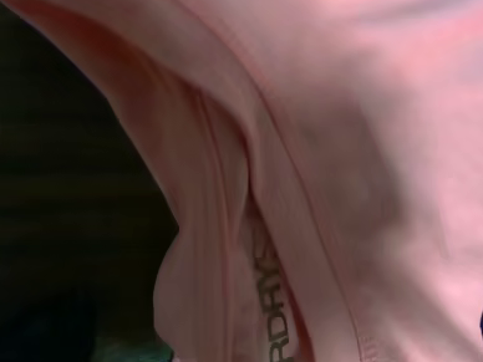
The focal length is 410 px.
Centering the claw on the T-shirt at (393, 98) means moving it 0.037 m right and 0.033 m up.
